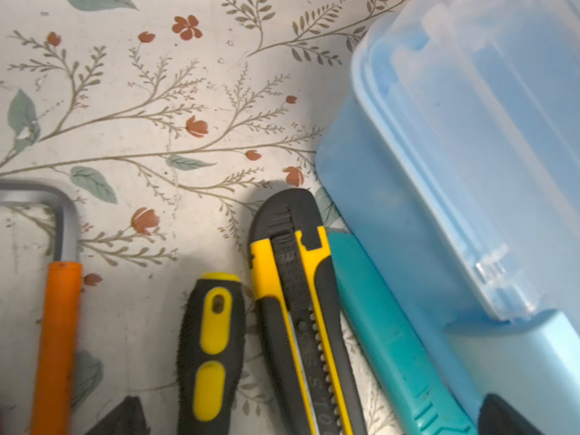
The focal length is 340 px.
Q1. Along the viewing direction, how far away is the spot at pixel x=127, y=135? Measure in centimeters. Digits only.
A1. 17.0

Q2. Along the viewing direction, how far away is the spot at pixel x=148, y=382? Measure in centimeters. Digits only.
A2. 14.1

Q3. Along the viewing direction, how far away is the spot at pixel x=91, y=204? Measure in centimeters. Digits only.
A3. 15.6

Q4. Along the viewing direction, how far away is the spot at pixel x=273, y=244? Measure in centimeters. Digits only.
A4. 15.6

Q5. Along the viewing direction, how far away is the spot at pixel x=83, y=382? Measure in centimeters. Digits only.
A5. 13.6

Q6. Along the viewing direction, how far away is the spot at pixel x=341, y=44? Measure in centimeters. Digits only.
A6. 23.0

